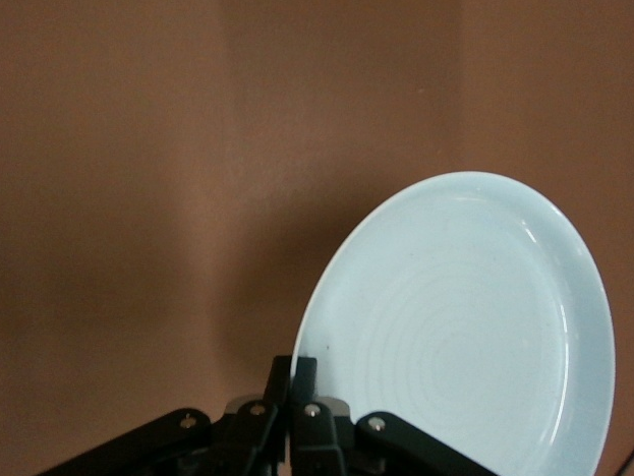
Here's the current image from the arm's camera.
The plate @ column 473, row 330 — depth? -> The camera is 18.8 cm from the plate @ column 473, row 330.
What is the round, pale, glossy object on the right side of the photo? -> A plate
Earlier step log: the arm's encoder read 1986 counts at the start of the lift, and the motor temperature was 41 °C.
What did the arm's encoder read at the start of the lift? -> 1986 counts
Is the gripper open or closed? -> The gripper is closed, with its fingers together at the plate's edge.
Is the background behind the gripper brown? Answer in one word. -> Yes
